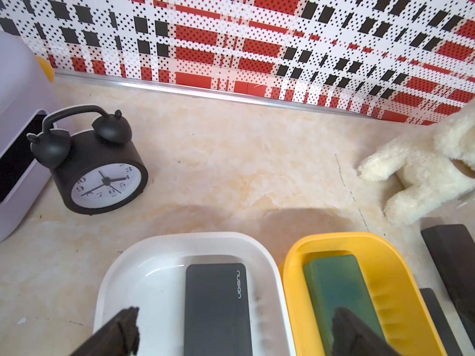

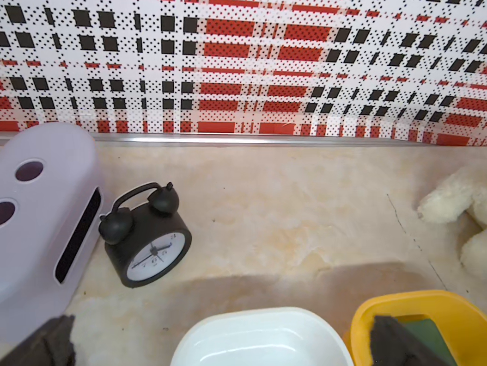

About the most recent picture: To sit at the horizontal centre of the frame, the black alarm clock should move right.
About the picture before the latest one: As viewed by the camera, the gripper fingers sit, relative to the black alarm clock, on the right.
